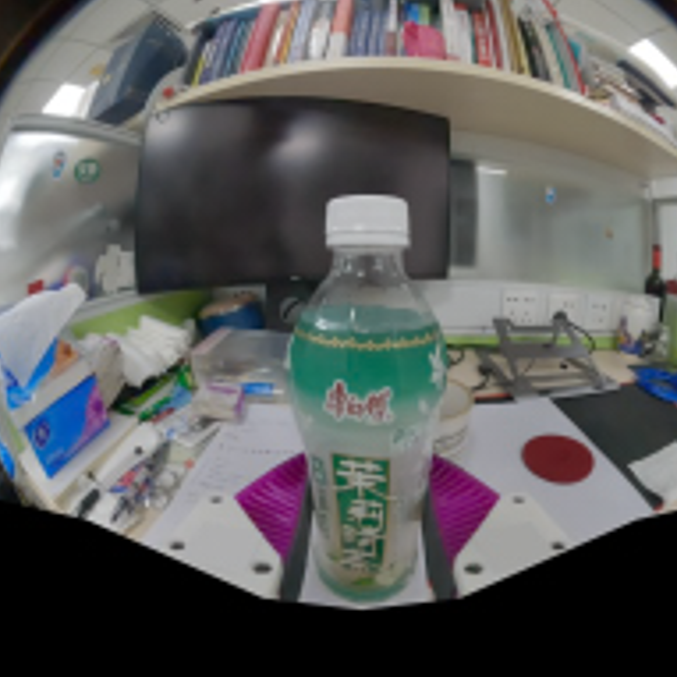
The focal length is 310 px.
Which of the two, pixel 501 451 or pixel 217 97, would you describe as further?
pixel 217 97

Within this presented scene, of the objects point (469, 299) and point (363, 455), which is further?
point (469, 299)

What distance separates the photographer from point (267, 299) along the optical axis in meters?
0.569

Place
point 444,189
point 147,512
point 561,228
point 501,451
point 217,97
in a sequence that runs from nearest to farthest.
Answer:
point 147,512, point 501,451, point 217,97, point 444,189, point 561,228

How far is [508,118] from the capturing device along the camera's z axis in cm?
39.3

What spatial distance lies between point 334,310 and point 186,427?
0.312 meters

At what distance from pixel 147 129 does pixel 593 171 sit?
94.7cm

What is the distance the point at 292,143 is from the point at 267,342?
12.79 inches

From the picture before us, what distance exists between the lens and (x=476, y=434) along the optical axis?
1.031 ft

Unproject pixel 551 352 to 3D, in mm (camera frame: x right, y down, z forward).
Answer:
(368, 28, 448)

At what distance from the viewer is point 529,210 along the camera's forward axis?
0.543 m

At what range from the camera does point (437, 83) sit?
325 millimetres

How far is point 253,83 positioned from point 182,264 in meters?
0.311

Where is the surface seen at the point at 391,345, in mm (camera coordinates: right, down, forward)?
(14, 2, 81)

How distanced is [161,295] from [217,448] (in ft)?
1.116

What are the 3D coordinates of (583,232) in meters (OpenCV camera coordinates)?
(0.569, -0.248, 0.524)

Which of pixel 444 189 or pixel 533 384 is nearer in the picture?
pixel 533 384

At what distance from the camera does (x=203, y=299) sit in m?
0.625

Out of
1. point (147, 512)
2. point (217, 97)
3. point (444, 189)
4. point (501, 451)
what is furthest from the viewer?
point (444, 189)

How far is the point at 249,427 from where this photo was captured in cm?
34.6

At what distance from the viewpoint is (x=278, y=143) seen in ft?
1.378

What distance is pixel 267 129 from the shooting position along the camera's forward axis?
40.7 centimetres

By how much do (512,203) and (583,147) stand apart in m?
0.239
